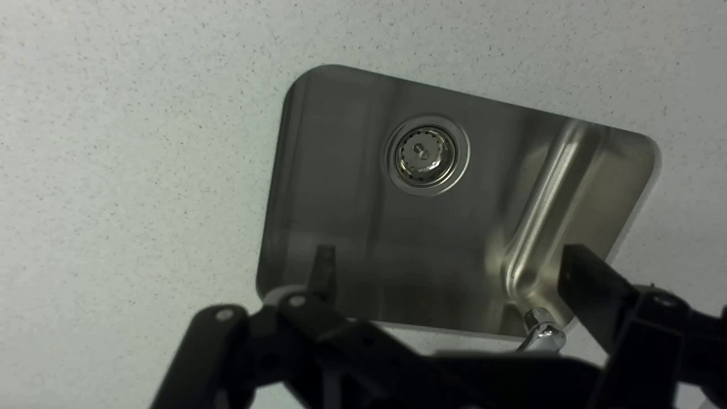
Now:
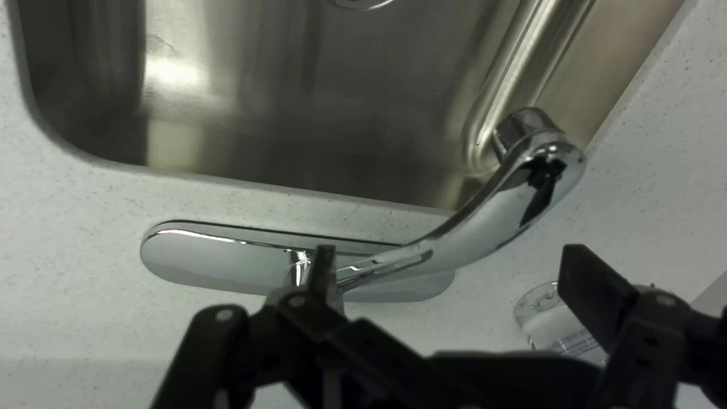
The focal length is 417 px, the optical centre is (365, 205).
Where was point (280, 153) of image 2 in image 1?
[371, 291]
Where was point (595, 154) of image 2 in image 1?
hidden
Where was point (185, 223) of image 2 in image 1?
hidden
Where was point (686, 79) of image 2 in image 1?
[642, 249]
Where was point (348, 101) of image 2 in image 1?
[415, 252]
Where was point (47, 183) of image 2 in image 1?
hidden
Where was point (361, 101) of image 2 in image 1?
[424, 252]
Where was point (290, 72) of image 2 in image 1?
[377, 236]
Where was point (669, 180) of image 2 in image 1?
hidden
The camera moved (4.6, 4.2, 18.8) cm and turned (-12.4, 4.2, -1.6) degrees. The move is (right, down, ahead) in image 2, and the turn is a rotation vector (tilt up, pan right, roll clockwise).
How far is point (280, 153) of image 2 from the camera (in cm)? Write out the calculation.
Same point in image 1: (371, 291)
Lens distortion: small
Corrected for the turn = (371, 291) rotated by (12.4, -4.2, 1.6) degrees = (339, 199)
Parallax in x = 339 - 280 = 59 px
Pixels from centre = 339 - 365 = -26 px
Depth = (focal length * move right - pixels from centre * move ahead) / parallax = (417 * 4.6 - (-26) * 18.8) / 59 = (1918.2 - (-488.8)) / 59 = 2407 / 59 = 40.8 cm
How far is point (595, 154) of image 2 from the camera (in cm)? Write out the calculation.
Same point in image 1: hidden, so can't triangulate
Depth by eye: about 32.5 cm
